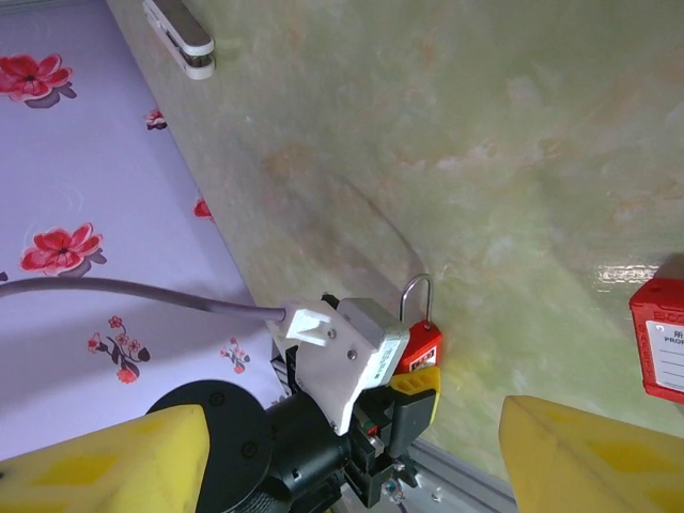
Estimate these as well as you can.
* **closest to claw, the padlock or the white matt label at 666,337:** The white matt label
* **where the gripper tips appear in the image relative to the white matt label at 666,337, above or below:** Below
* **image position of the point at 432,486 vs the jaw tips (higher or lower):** Lower
